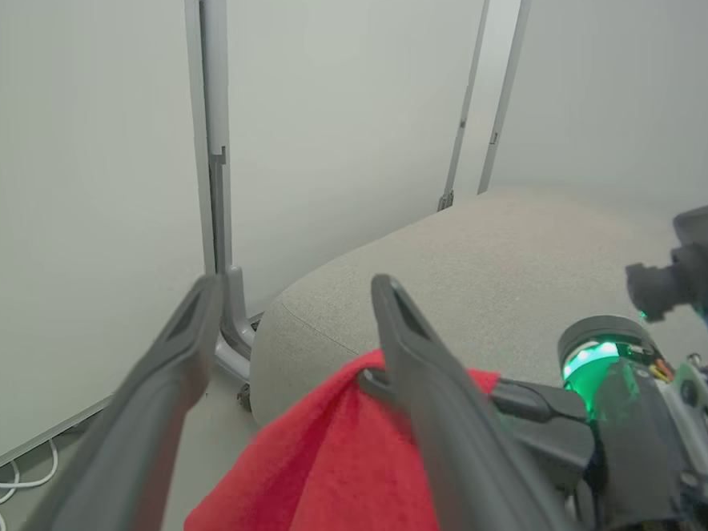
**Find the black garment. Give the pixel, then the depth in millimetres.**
I can't tell, because I don't see any black garment.

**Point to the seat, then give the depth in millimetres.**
(477, 248), 703 millimetres

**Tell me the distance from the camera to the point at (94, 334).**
619 millimetres

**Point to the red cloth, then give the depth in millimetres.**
(325, 480), 144 millimetres

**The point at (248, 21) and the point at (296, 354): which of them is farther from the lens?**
the point at (248, 21)

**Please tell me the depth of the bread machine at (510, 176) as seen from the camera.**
I can't tell, because I don't see any bread machine.

